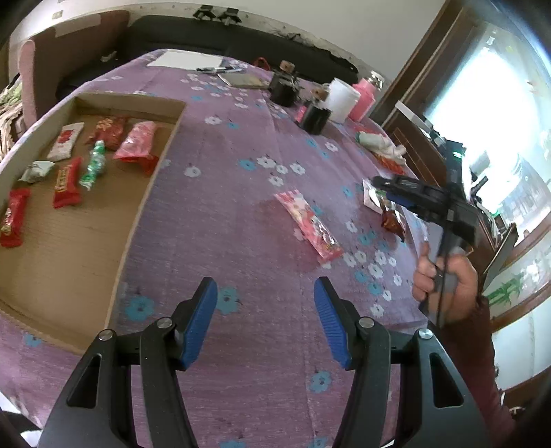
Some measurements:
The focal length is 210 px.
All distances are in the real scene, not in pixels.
The Euclidean distance from the spot at column 197, row 243 to the spot at column 239, row 211 measures 5.9 centimetres.
Between the spot at column 107, row 135 and the spot at column 333, row 398, the one that lies farther from the camera is the spot at column 107, row 135.
The estimated distance from the spot at column 330, row 235 to the spot at column 110, row 131 is 29.8 centimetres.
Measured in 3D, the distance from the spot at column 107, row 135 to the spot at column 333, row 398 is 36.5 centimetres.
From the lens, the spot at column 110, row 131 is about 18.6 centimetres away.
